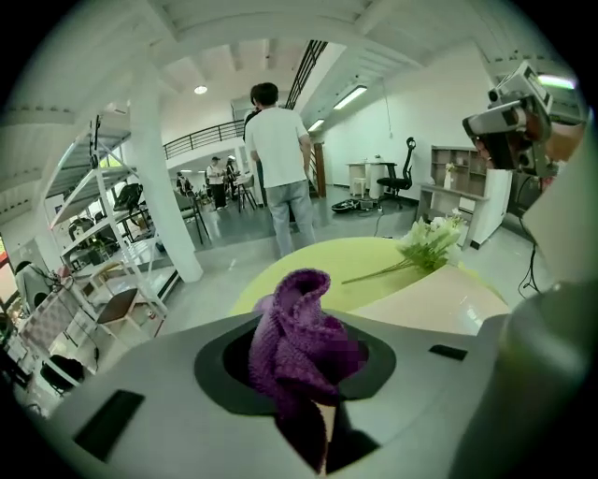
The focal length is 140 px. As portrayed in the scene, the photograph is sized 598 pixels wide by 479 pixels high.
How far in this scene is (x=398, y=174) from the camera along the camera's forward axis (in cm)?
228.1

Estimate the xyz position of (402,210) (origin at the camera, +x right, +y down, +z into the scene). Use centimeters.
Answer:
(165.3, -47.6, 186.7)

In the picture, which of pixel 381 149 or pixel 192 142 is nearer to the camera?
pixel 381 149

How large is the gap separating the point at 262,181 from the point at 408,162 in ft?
9.179

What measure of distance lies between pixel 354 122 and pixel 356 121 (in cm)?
8.7

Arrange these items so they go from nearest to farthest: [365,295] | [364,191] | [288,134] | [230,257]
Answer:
[365,295] → [288,134] → [230,257] → [364,191]

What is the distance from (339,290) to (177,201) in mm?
1907

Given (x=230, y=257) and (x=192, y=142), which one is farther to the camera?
(x=192, y=142)

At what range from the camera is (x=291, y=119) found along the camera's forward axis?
3.096ft

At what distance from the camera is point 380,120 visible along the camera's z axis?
2153mm

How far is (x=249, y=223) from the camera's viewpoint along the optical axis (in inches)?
86.70

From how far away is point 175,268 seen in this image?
143.7 cm

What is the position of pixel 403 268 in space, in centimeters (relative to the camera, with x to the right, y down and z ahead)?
(25.8, 6.6, 28.9)

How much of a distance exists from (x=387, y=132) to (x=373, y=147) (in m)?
0.536

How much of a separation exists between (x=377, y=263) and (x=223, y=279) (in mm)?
1577

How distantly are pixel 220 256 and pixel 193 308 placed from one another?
66.0 centimetres

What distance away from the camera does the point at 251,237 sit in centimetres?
167.1

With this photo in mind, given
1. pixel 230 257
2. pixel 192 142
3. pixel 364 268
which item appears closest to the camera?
pixel 364 268

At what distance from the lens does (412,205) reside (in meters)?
1.997

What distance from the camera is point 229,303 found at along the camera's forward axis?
1163mm

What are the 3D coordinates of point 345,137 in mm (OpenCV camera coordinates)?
(1456, -3077, 3504)

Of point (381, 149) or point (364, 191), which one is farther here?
point (364, 191)

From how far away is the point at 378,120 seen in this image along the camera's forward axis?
219.4cm
